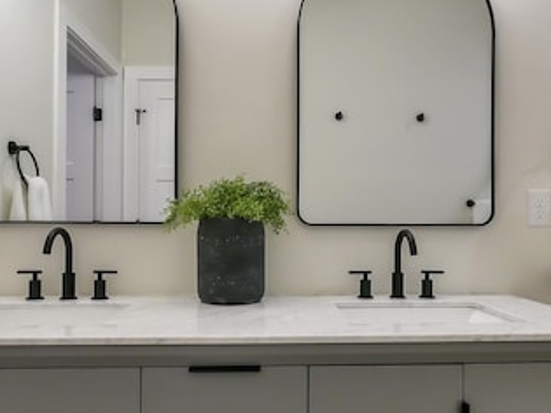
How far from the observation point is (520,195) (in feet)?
5.62

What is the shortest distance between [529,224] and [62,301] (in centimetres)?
140

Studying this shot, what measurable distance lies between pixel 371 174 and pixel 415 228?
212mm

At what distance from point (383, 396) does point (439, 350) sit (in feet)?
0.49

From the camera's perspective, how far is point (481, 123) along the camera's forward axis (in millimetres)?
1691

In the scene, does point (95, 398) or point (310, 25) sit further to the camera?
point (310, 25)

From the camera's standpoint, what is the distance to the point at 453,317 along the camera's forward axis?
1.49 meters

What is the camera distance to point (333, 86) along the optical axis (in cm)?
168

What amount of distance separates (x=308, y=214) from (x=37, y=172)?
0.81m

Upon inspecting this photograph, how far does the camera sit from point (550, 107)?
5.66ft

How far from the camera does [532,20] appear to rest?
173 centimetres

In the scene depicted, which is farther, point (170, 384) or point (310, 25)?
point (310, 25)

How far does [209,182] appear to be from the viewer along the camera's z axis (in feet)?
5.50

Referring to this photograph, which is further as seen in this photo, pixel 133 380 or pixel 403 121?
pixel 403 121

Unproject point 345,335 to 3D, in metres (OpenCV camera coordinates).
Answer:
(0.14, 0.26, 1.11)

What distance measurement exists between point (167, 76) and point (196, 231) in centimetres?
47

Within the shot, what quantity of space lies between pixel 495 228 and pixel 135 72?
46.5 inches

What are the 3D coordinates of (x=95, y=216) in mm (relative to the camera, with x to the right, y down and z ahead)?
(-529, 30, 1651)

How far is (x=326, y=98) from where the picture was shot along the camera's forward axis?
1676 millimetres

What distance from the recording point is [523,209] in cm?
171

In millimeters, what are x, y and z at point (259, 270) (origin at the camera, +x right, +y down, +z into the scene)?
(-42, 174, 1507)
